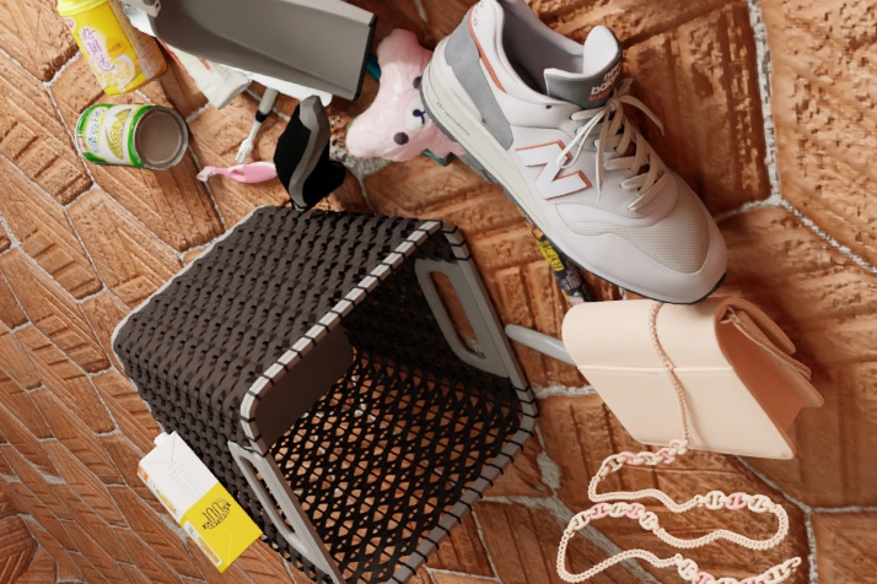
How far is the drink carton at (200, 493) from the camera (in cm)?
99.2
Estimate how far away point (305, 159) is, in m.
0.916
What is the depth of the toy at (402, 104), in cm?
81.8
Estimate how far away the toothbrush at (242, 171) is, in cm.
111.8
